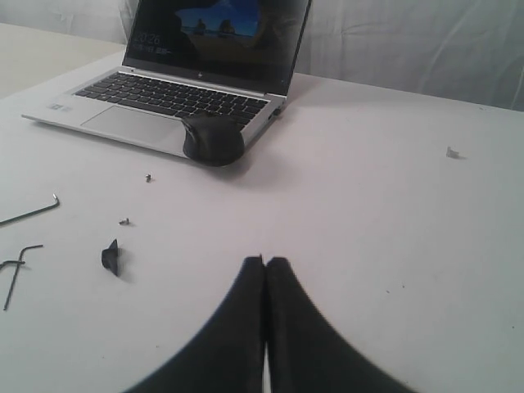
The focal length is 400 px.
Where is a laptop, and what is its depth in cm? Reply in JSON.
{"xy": [211, 56], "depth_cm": 63.7}
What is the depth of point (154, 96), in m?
0.595
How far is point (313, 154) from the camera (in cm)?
50.1
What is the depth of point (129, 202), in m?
0.406
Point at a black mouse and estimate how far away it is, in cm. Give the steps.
Location: (214, 143)
Endpoints: (185, 141), (242, 138)
Size in pixels = sqrt((242 - 185)^2 + (141 - 138)^2) = 57 px
Real size ≈ 6.5 cm
Depth = focal length * real size / size in pixels = 400 * 6.5 / 57 = 45.6 cm
